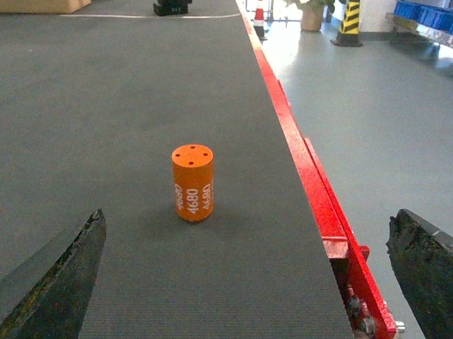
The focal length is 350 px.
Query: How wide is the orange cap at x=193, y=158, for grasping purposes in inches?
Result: 1.7
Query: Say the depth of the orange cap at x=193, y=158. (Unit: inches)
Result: 14.3
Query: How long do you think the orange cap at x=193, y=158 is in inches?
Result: 3.4
